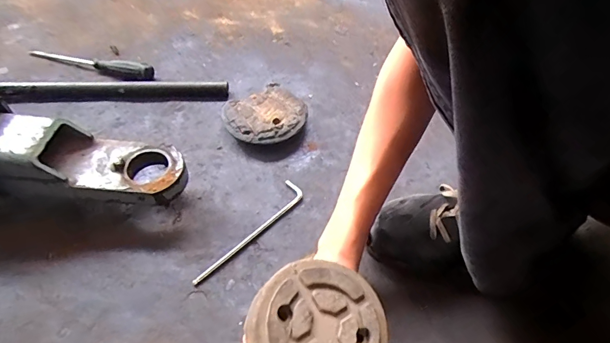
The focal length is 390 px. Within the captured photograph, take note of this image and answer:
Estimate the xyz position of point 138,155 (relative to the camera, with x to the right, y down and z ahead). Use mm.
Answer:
(-210, -19, 503)

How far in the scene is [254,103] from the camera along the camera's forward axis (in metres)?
0.62

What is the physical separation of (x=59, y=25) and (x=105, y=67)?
20.8 centimetres

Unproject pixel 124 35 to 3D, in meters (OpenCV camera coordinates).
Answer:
(-0.349, -0.263, 0.786)

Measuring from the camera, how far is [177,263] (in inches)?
18.73

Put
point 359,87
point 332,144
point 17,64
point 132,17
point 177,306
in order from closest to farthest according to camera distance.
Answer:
point 177,306
point 332,144
point 359,87
point 17,64
point 132,17

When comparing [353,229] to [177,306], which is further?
[177,306]

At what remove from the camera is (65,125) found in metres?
0.49

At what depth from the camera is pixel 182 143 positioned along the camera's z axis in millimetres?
610

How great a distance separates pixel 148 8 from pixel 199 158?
48.6cm

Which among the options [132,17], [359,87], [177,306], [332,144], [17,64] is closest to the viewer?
[177,306]

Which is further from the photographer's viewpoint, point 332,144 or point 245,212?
point 332,144

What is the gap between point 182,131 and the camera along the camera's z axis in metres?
0.63

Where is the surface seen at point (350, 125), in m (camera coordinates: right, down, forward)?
(0.074, -0.073, 0.624)

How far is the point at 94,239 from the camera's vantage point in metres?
0.51

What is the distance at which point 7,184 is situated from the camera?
484mm

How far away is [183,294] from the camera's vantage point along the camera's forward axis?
45.3cm

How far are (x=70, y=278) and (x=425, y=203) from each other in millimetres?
437

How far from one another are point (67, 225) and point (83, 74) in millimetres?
338

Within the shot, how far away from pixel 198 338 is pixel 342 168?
0.29 meters

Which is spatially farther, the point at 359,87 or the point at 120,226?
the point at 359,87

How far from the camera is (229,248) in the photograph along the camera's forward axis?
48.6 cm

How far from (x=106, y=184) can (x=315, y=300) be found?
30.5cm
